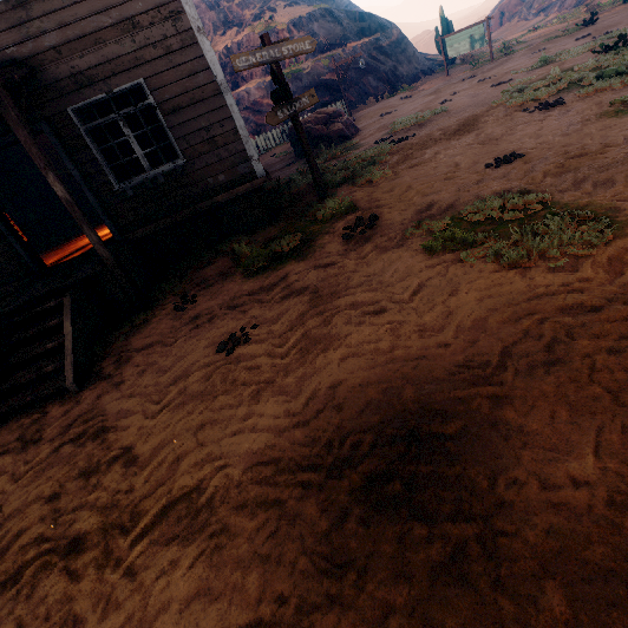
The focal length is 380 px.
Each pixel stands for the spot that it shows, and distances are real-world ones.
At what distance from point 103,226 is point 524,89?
43.3 ft

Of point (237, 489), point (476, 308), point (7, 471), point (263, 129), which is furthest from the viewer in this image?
point (263, 129)

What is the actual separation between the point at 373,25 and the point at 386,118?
16857 mm

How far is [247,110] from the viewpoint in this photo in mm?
22751

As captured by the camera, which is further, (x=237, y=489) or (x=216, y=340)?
(x=216, y=340)

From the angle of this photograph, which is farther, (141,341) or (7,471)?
(141,341)

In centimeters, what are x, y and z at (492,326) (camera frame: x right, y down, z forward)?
(152, 9, 318)

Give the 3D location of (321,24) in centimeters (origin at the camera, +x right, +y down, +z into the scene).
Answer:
(58, -2083, 2579)

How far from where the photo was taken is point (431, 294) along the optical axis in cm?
393

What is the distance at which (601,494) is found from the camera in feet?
6.31

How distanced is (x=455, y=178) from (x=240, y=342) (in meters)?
4.83

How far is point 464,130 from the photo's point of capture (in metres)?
9.13

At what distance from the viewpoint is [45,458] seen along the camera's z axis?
3.99m

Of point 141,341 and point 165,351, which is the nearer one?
point 165,351

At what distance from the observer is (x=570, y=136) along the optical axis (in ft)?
20.7

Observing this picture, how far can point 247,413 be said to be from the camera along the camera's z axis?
3.39m

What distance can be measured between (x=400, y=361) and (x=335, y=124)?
45.5 feet

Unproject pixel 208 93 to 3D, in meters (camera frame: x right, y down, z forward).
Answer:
(-1.96, -4.13, 6.85)

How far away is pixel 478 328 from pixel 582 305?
820 millimetres

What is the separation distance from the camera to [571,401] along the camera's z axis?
93.5 inches

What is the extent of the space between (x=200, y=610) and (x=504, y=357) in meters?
2.54

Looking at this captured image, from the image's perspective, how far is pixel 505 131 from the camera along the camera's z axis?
26.1 feet

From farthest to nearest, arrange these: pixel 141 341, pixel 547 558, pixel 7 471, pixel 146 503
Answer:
pixel 141 341
pixel 7 471
pixel 146 503
pixel 547 558
